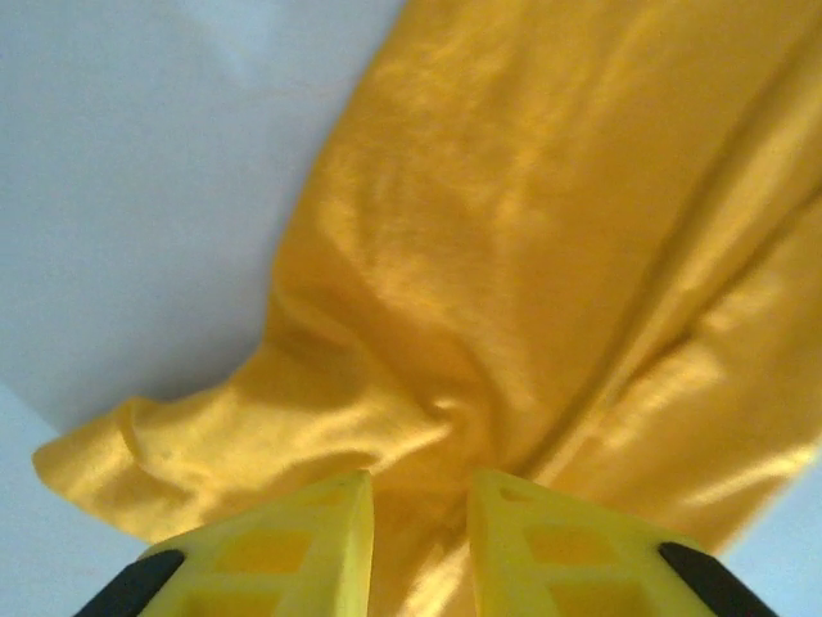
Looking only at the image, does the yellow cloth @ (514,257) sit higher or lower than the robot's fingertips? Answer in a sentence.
The yellow cloth @ (514,257) is higher in the image.
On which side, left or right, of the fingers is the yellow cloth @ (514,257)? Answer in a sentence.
That's right.
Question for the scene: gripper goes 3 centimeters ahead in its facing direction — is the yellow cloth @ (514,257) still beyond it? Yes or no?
Yes
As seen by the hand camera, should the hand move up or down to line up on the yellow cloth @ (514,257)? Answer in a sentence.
Camera frame says up.
